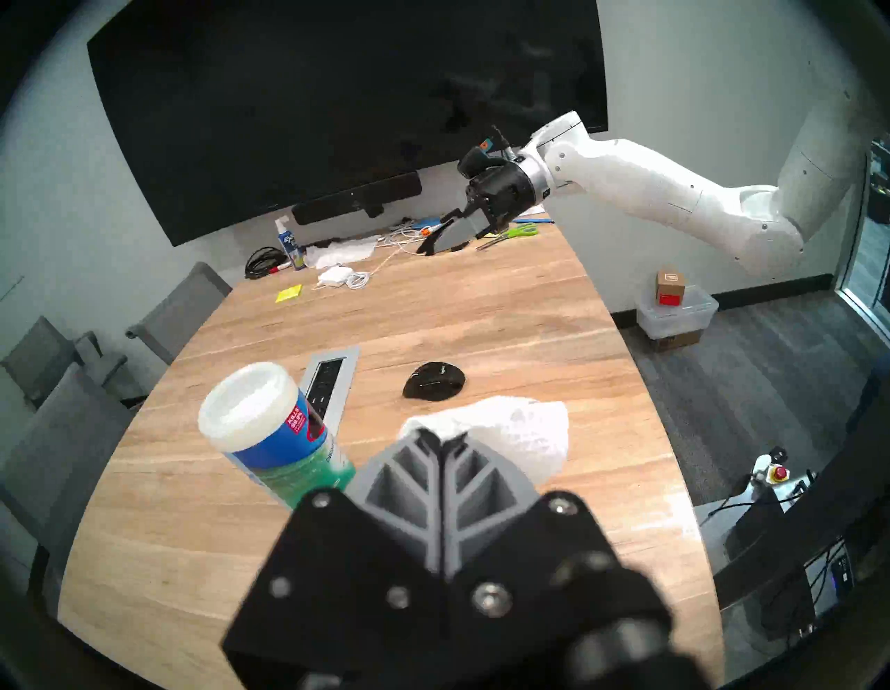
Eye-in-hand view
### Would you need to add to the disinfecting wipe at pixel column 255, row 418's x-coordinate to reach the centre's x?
yes

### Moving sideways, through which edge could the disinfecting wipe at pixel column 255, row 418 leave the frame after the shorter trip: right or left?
left

